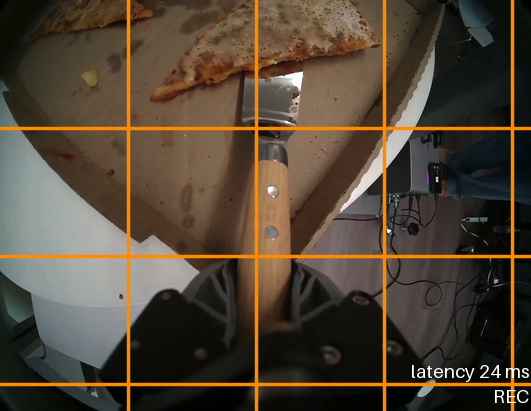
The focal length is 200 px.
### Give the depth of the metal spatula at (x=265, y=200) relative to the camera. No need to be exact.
about 5 inches

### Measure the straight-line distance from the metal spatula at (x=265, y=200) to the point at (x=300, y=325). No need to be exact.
about 3 inches

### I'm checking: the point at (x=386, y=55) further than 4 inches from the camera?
yes

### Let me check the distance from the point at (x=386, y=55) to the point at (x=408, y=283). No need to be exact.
about 48 inches

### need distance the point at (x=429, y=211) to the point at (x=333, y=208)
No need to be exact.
about 50 inches

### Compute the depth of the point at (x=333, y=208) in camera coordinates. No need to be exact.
about 5 inches

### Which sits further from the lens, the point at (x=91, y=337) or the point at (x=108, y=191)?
the point at (x=91, y=337)

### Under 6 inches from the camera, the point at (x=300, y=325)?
yes

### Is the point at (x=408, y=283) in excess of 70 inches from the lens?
no

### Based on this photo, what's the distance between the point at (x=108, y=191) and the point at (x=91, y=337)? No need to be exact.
about 9 inches

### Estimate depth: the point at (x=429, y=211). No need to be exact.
about 41 inches

